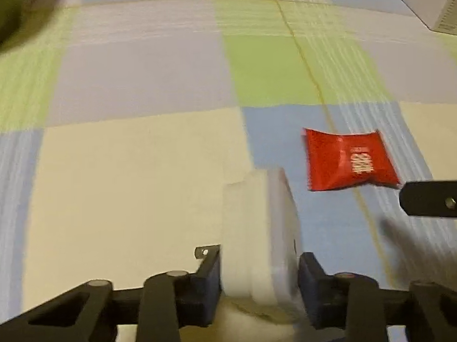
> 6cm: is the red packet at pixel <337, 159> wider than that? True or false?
False.
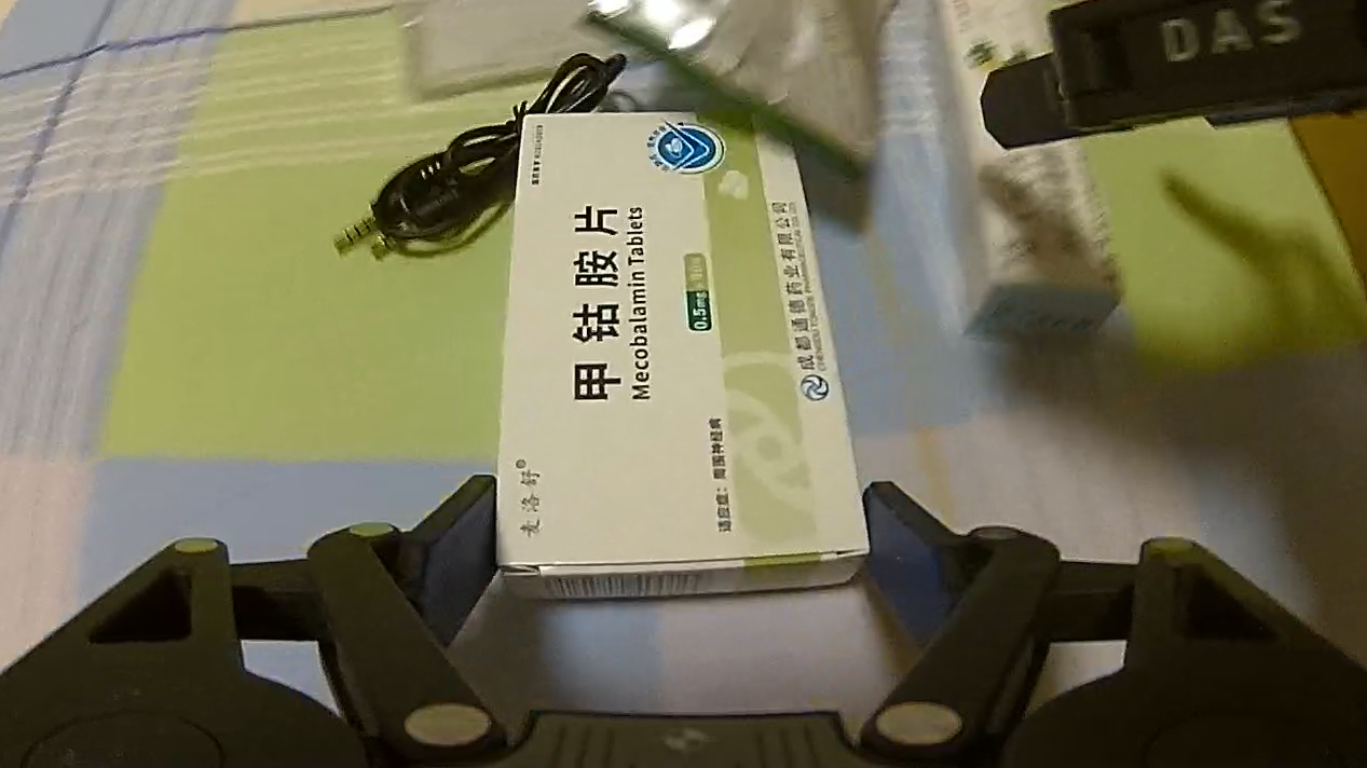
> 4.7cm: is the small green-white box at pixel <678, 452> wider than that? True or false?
True.
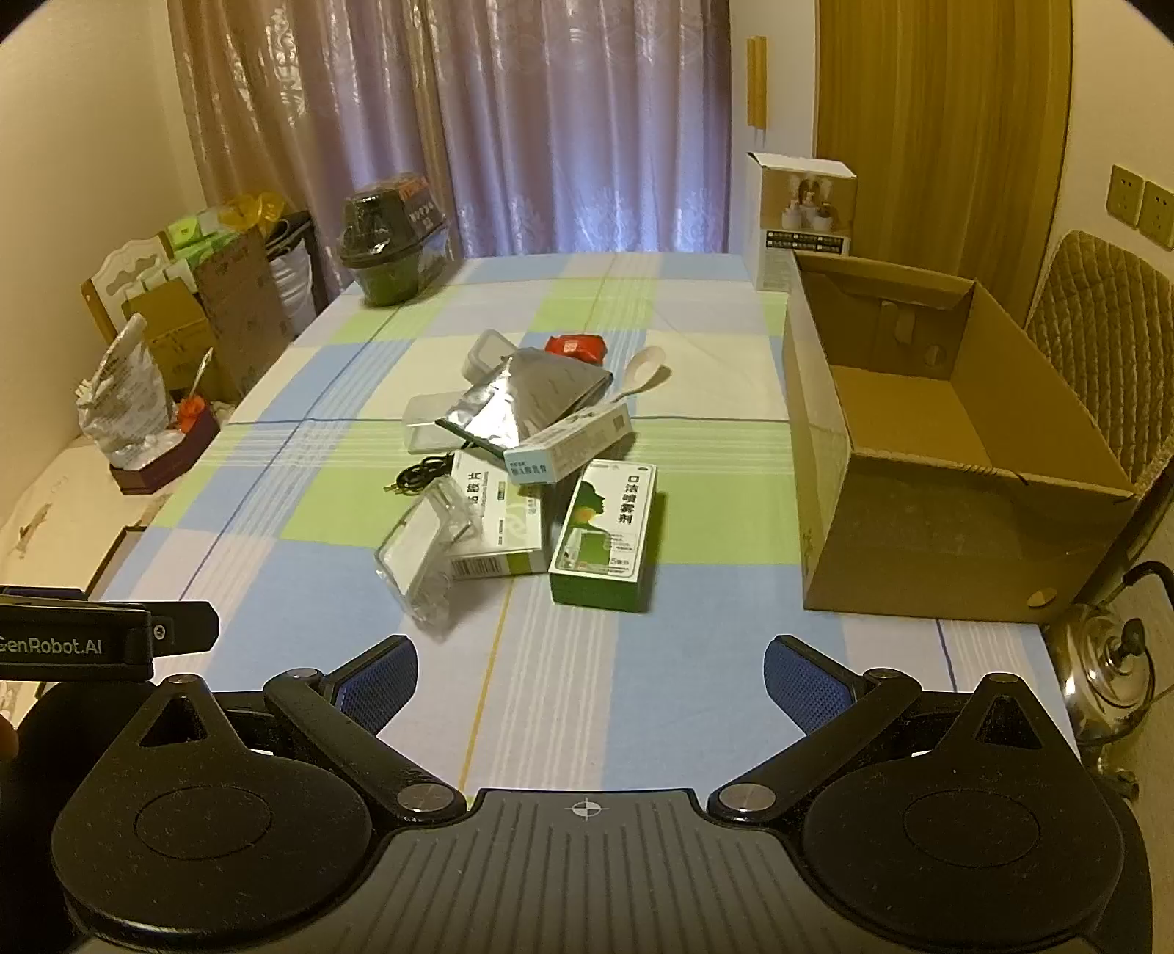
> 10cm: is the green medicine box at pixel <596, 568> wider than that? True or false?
False.
